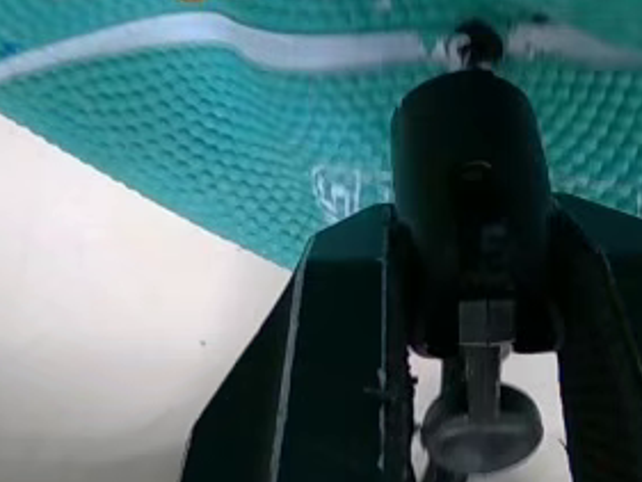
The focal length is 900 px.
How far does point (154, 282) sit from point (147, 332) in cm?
1.3

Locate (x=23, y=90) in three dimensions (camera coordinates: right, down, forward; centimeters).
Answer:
(-4.4, -2.2, 13.3)

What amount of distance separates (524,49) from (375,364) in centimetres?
5.8

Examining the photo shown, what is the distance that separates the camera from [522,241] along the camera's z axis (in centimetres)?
9.0

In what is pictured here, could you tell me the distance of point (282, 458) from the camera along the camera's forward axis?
0.066m

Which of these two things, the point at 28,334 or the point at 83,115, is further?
the point at 28,334

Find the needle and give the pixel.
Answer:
[471,51]

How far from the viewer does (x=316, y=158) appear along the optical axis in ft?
0.432

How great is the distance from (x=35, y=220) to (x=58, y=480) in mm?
66

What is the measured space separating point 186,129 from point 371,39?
3.3cm

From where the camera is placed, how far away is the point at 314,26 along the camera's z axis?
118mm

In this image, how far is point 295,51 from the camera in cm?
12.2

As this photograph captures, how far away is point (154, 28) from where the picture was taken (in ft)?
0.410

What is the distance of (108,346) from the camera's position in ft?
0.732

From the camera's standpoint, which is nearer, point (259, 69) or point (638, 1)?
point (638, 1)

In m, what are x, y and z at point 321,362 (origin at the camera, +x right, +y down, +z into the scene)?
(0.000, 0.009, 0.072)

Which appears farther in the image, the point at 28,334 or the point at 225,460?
the point at 28,334

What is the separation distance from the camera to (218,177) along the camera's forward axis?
13.8 centimetres

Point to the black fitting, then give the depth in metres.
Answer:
(471, 181), 0.092 metres
